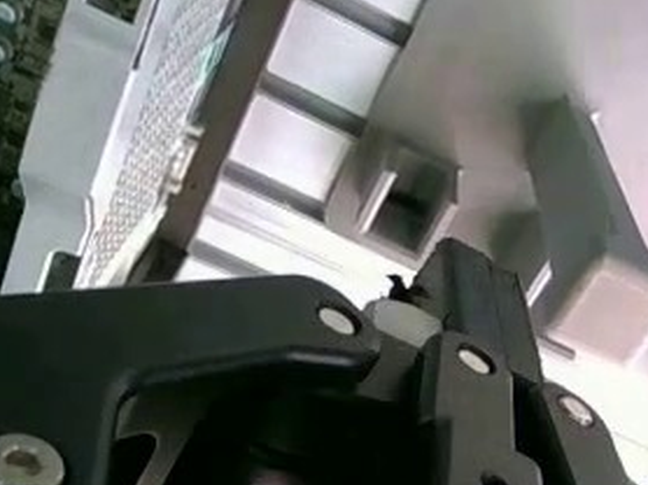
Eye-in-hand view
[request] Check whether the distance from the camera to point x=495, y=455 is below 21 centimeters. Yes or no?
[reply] Yes
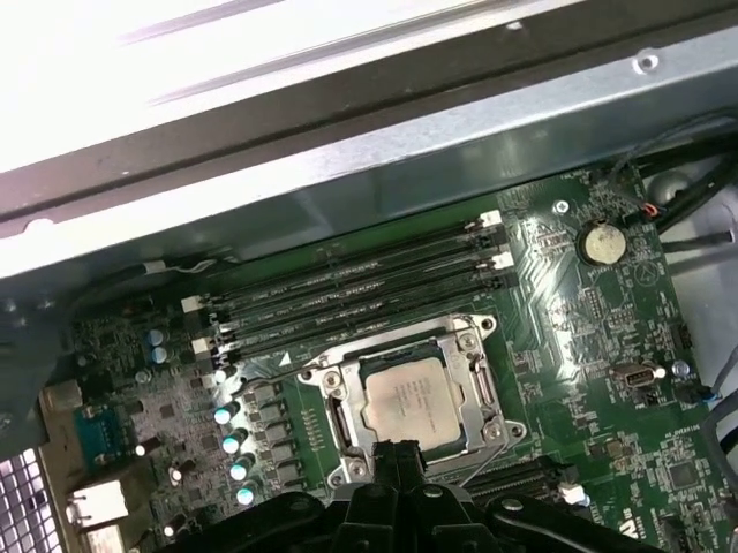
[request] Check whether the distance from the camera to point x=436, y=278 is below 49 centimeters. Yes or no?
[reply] Yes
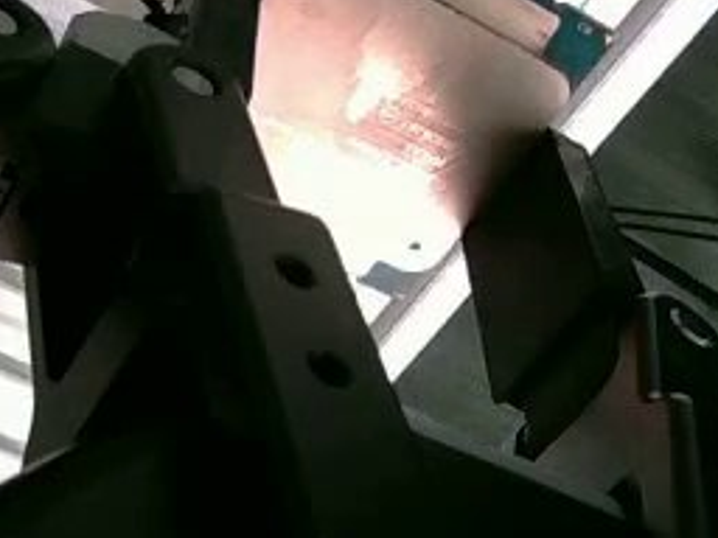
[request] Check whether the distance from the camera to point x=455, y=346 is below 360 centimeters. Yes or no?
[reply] Yes
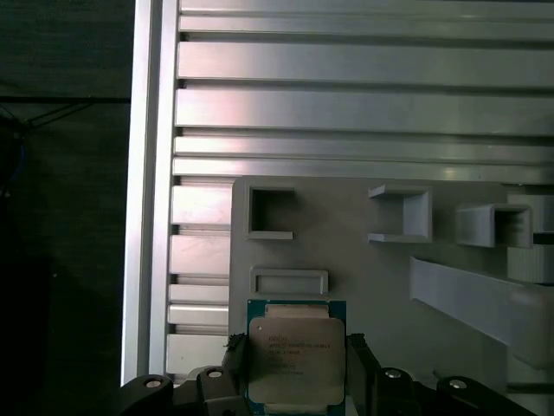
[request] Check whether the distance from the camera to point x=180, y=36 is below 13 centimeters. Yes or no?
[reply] No
